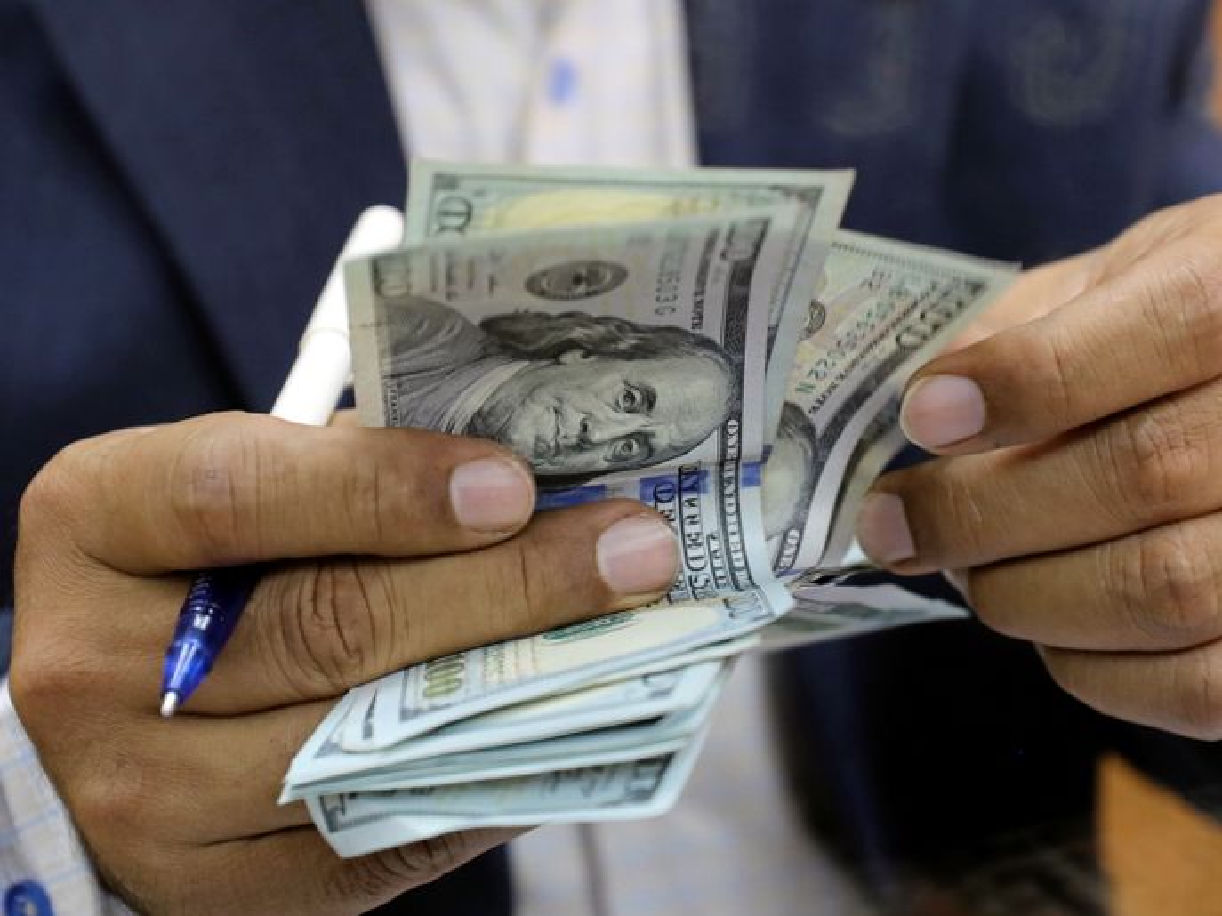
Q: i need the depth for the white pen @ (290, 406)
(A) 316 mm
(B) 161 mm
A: A
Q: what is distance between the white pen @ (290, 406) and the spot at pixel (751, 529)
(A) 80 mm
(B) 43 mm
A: A
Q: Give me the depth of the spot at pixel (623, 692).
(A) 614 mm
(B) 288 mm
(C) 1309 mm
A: B
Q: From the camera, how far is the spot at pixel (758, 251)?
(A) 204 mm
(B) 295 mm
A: B
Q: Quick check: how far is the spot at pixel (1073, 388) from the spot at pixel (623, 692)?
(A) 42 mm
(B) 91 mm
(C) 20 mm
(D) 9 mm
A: B
